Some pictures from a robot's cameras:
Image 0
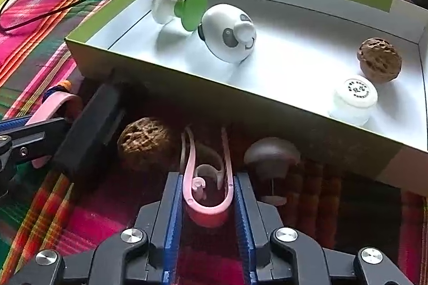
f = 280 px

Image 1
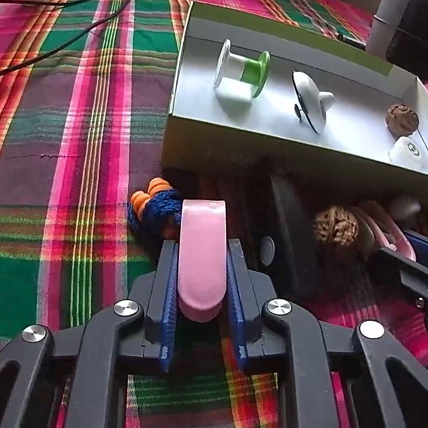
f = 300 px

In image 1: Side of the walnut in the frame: right.
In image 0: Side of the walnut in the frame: left.
